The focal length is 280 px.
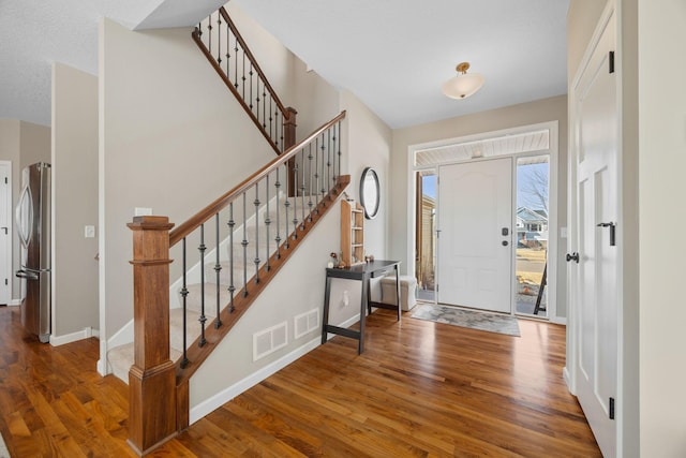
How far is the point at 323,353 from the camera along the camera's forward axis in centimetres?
245

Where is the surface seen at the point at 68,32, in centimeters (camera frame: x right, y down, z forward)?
(-208, -148, 213)

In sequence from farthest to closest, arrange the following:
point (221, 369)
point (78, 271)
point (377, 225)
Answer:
point (377, 225) → point (78, 271) → point (221, 369)

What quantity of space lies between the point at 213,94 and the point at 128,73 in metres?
0.75

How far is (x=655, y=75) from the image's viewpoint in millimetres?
917

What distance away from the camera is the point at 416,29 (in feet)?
7.22

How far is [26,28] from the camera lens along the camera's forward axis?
2094mm

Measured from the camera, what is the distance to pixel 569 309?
1.85 m

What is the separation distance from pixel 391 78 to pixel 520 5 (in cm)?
122

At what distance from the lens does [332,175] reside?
3330 millimetres

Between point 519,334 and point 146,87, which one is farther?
point 519,334

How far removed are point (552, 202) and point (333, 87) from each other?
285 cm

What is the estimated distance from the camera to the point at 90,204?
9.05 ft

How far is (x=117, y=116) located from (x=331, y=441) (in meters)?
2.61

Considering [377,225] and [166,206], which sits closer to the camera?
[166,206]

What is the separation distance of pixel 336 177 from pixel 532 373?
243 centimetres

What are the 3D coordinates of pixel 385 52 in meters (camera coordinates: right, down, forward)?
(0.37, -1.56, 2.49)

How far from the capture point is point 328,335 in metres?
2.75

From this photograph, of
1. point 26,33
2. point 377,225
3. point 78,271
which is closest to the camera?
point 26,33

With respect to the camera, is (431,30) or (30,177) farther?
(30,177)

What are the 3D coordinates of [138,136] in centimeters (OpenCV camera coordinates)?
(-162, -73, 224)

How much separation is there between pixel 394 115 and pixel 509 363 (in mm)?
3086

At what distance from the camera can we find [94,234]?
109 inches
